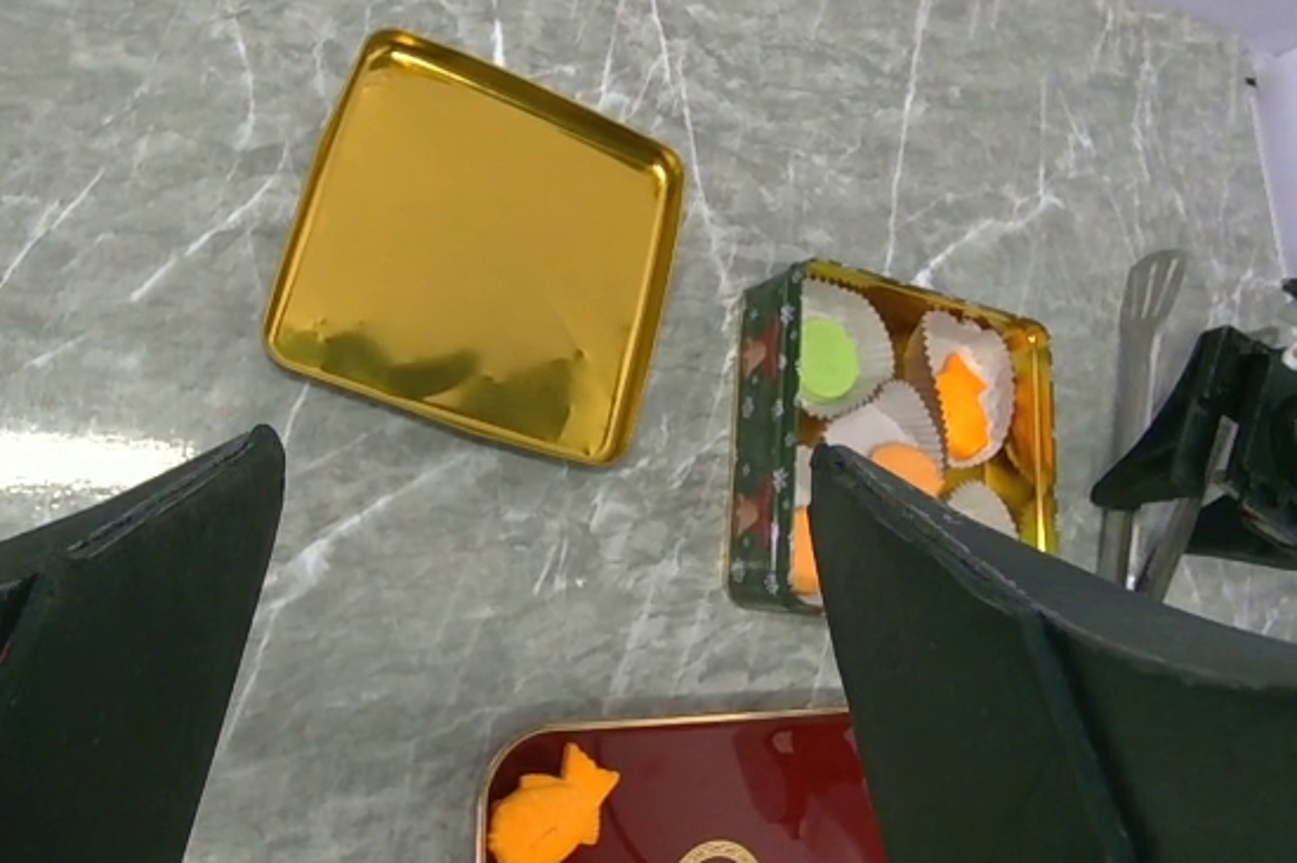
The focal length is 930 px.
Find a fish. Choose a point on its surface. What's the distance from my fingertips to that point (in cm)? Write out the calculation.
Where the fingertips would meet: at (542, 460), depth ≈ 14.9 cm
Fish: at (543, 821), depth ≈ 37.8 cm
Ahead = object depth − fingertip depth = 37.8 − 14.9 = 22.9 cm
Right of the fingertips ≈ -0.9 cm
Down from the fingertips ≈ 17.7 cm
Total distance = √(ahead² + right² + down²) = √(22.9² + (-0.9)² + 17.7²) = 29.0 cm
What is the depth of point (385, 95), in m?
0.442
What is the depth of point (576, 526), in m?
0.433
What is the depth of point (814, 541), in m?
0.146
